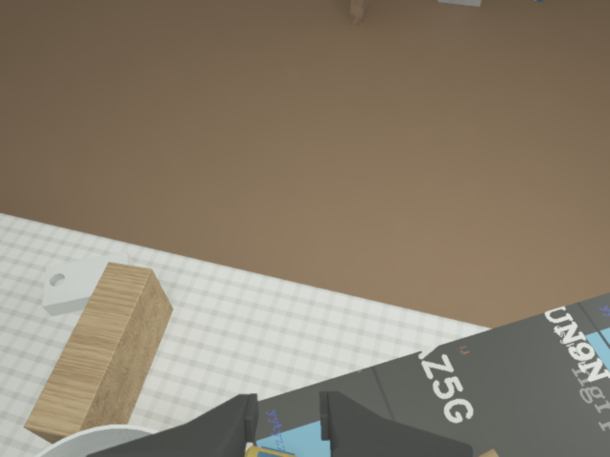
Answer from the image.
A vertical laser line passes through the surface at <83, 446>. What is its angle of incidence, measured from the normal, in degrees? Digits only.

89

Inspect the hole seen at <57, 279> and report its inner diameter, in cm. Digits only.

1.4

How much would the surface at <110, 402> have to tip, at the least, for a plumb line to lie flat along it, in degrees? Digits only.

0

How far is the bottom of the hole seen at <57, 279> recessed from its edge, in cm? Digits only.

1.0

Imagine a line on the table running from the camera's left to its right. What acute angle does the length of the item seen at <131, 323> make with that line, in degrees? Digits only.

78

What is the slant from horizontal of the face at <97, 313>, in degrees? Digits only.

0

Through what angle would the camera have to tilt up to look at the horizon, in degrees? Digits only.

53

